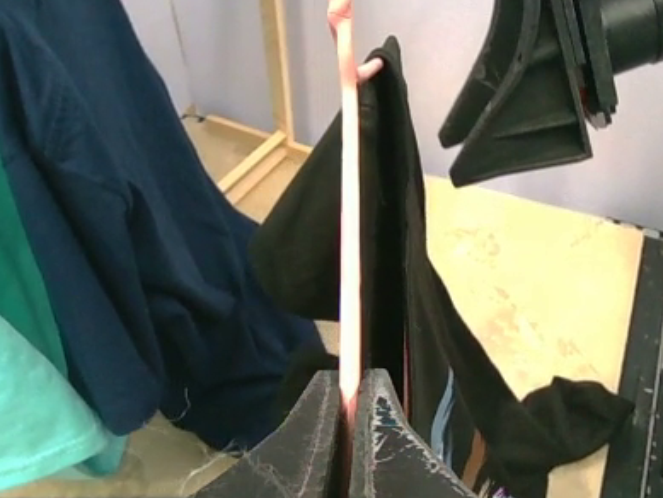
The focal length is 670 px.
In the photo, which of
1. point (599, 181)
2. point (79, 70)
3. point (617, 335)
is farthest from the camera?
point (599, 181)

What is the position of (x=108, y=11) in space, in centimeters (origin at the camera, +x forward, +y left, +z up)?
(62.2, 20.0, 21.4)

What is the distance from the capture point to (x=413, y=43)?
2.778 ft

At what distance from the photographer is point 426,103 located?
2.942 ft

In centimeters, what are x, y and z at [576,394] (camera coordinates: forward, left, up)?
(60.9, -23.4, -13.9)

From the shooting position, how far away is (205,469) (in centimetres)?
61.8

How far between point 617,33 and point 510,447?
1.161ft

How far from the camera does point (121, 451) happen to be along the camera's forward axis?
2.064ft

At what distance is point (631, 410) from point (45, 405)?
0.513 m

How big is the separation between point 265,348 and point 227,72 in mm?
531

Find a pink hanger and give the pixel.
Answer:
[348,234]

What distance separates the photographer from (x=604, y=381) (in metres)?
0.663

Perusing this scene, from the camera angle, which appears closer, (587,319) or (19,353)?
(19,353)

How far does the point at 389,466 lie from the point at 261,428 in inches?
21.96

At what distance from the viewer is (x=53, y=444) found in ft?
1.315

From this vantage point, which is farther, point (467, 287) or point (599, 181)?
point (599, 181)

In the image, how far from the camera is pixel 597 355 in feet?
2.244

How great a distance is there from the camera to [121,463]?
627 millimetres
